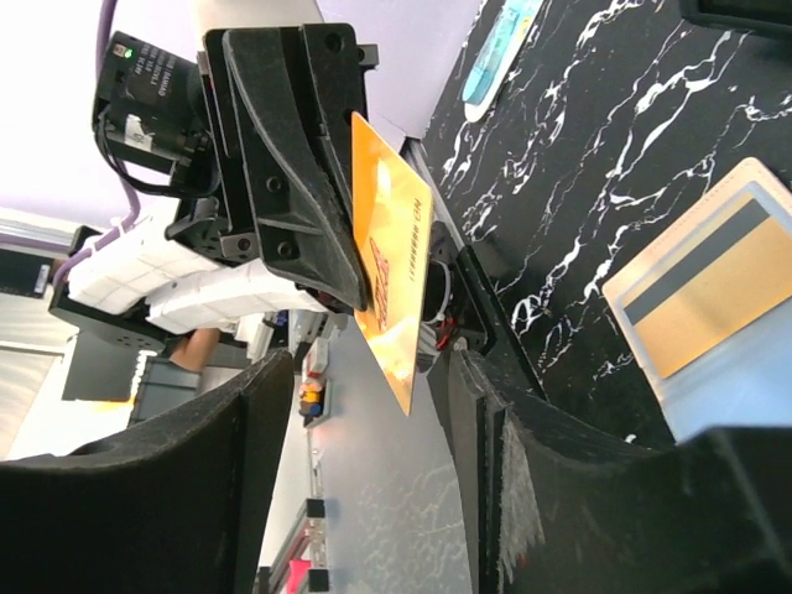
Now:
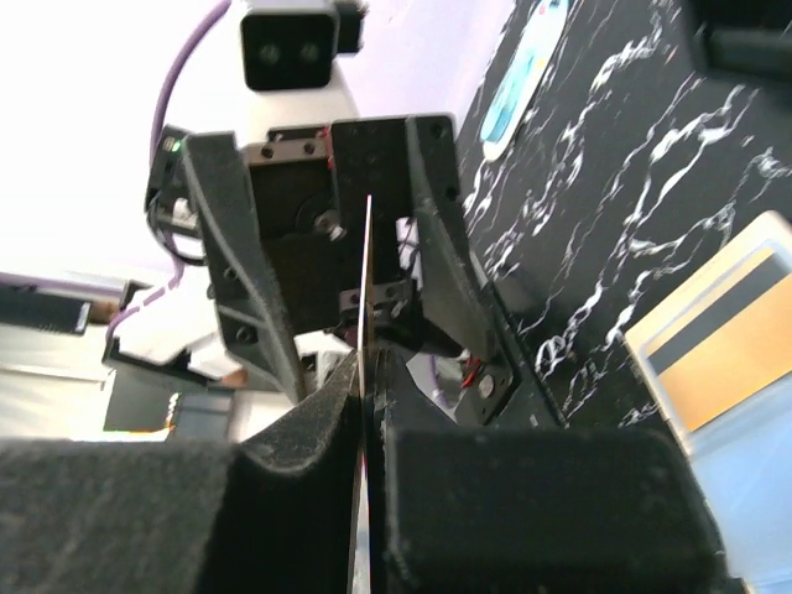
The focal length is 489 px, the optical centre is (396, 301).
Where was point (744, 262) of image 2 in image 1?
[724, 209]
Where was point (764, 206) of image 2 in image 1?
[744, 153]
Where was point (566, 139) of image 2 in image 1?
[548, 98]
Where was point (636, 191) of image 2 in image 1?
[618, 145]
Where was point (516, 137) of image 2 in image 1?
[498, 99]
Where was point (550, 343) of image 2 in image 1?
[525, 302]
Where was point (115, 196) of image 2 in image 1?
[77, 148]
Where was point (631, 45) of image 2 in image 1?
[617, 1]
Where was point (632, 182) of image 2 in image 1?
[615, 137]
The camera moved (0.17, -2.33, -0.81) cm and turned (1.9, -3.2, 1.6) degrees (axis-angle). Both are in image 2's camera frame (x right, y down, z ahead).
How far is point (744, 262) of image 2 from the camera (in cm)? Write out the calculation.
Match in image 1: (724, 209)
Lens distortion: small
Corrected for the turn = (724, 209) rotated by (-1.9, 3.2, -1.6) degrees = (760, 213)
Parallax in y = 213 − 262 = -49 px
Pixels from centre = 213 − 301 = -88 px
Depth = (focal length × move down − pixels from centre × move ahead) ÷ parallax = (489 × (-2.33) − (-88) × (-0.81)) ÷ (-49) = (-1139.37 − 71.28) ÷ (-49) = -1210.65 ÷ (-49) = 24.7 cm
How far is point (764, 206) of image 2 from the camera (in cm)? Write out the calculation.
Match in image 1: (744, 153)
Lens distortion: small
Corrected for the turn = (744, 153) rotated by (-1.9, 3.2, -1.6) degrees = (779, 154)
Parallax in y = 154 − 206 = -52 px
Pixels from centre = 154 − 301 = -147 px
Depth = (focal length × move down − pixels from centre × move ahead) ÷ parallax = (489 × (-2.33) − (-147) × (-0.81)) ÷ (-52) = (-1139.37 − 119.07) ÷ (-52) = -1258.44 ÷ (-52) = 24.2 cm
